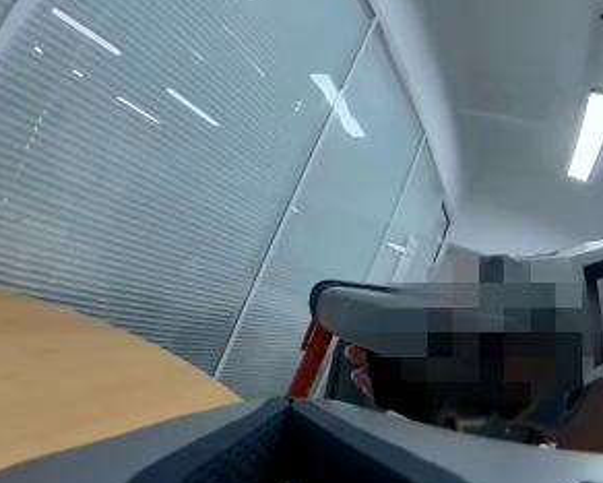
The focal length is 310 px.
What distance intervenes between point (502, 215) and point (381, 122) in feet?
9.024

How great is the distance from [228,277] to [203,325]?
218 millimetres

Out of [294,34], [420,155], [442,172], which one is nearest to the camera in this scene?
[294,34]

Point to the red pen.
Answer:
[306, 358]

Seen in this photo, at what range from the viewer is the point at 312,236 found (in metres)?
1.561

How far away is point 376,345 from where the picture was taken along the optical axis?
151 millimetres

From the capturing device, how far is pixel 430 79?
2070 mm

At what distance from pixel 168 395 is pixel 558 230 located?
4.367m

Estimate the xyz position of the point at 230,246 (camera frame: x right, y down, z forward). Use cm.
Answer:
(-27.5, 2.0, 118.3)

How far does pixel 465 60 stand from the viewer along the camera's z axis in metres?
2.499

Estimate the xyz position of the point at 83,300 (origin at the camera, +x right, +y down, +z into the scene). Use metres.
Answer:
(-0.643, 0.173, 0.797)

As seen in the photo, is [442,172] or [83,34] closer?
[83,34]

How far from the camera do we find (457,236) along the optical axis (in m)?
3.727

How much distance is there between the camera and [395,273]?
104.29 inches

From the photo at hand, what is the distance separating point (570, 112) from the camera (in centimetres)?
236.0

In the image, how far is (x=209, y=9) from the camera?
2.676 feet

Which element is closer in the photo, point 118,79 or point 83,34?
point 83,34

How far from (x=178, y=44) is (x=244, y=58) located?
0.249 metres
